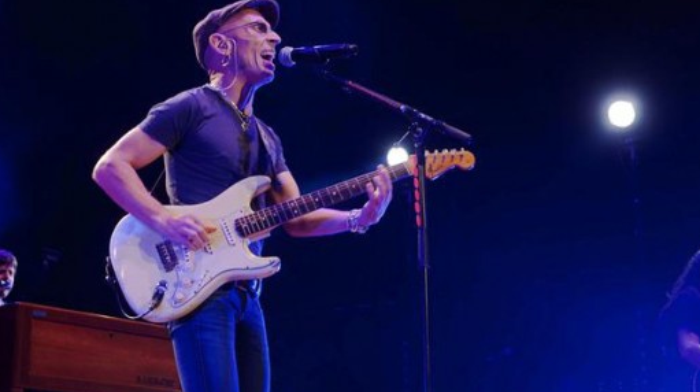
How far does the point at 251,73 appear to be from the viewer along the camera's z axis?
3.46 metres

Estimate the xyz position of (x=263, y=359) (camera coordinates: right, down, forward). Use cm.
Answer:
(-29, 55, 302)

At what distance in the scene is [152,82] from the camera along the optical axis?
908 centimetres

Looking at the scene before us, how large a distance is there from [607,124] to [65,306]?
20.6ft

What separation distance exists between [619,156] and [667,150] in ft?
1.83

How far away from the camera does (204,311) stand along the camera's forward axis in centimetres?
288

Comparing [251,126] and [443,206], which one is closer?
[251,126]

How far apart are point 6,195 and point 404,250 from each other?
443 cm

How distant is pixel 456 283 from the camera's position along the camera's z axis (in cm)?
1040

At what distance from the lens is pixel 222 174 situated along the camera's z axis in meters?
3.20

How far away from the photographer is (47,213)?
8.98 m

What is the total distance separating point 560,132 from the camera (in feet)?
34.9

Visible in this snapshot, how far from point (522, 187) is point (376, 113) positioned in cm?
207

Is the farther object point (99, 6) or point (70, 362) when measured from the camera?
point (99, 6)

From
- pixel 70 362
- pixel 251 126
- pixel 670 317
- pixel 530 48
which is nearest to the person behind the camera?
pixel 251 126

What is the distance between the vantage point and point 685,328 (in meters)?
6.59

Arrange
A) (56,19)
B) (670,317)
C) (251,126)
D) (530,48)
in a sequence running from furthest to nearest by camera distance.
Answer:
(530,48) > (56,19) > (670,317) > (251,126)

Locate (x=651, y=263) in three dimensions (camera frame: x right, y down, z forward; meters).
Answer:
(3.36, 0.76, 9.89)

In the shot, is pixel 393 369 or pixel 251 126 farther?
pixel 393 369

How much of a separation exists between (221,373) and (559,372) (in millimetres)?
7288

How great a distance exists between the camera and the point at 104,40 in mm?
8560

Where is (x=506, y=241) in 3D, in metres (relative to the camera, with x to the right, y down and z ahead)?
(1.91, 0.56, 10.89)

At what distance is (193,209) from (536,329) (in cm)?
734
